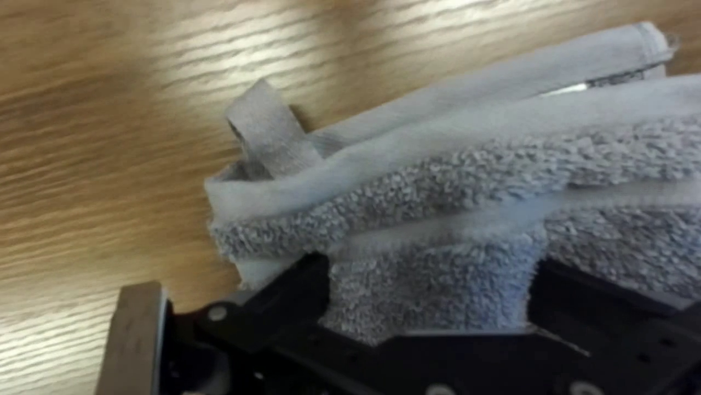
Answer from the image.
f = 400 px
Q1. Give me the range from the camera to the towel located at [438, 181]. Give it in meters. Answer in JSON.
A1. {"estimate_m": 0.137}

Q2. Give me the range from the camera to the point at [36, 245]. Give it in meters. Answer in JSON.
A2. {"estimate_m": 0.175}

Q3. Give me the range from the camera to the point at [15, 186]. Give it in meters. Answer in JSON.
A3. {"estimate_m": 0.171}

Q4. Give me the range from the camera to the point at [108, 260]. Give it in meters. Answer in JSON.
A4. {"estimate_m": 0.174}

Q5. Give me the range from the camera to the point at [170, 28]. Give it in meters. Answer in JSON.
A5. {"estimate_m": 0.157}

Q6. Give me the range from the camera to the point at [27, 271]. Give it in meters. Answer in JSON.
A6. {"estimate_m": 0.174}

